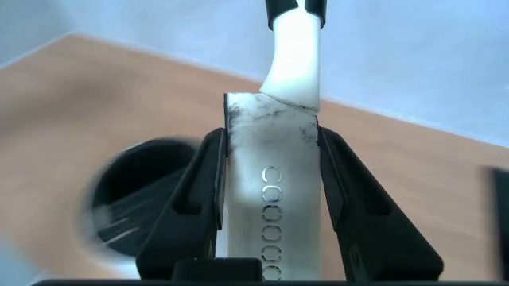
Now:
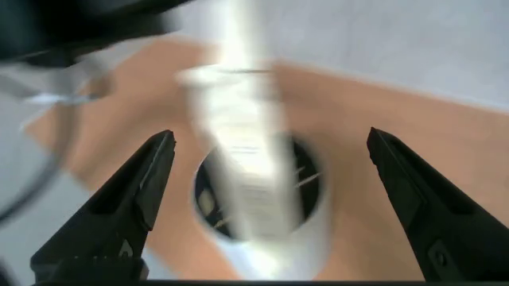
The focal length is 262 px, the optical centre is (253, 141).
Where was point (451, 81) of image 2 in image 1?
[370, 86]
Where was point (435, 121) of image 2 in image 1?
[357, 122]
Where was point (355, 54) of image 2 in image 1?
hidden
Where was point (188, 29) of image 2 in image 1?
[119, 21]
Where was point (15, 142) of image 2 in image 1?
out of view
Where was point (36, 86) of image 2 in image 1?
out of view
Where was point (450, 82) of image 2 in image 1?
[370, 86]
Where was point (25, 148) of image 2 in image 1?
out of view
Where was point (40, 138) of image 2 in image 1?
out of view
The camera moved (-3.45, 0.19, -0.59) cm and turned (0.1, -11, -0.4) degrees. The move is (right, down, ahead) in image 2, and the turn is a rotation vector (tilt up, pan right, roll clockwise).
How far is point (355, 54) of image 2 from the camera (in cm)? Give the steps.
Same point in image 1: hidden, so can't triangulate
Depth by eye ≈ 63.1 cm
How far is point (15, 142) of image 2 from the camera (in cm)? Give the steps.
Same point in image 1: out of view, so can't triangulate
Depth by eye ≈ 82.0 cm
